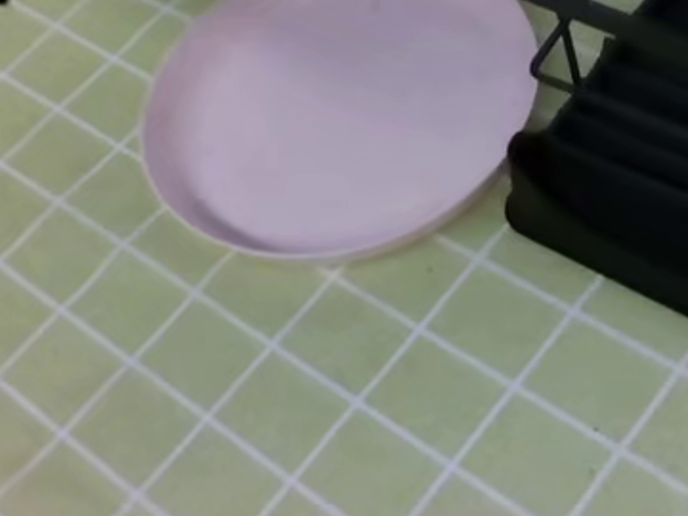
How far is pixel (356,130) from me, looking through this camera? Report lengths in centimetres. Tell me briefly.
About 57.3 cm from the camera.
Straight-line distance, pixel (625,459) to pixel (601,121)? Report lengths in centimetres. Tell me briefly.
About 15.4 cm apart.
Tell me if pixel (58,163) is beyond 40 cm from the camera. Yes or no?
Yes
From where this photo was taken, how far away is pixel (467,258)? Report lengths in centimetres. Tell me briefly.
52.1 cm from the camera.
